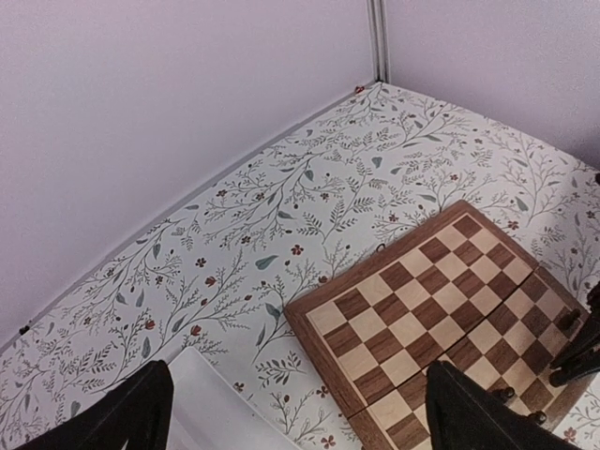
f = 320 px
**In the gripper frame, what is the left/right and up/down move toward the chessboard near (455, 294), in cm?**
Right by 17.2 centimetres / down by 12.2 centimetres.

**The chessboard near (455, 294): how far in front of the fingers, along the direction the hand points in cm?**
18.9 centimetres.

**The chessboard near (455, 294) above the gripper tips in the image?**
Yes.

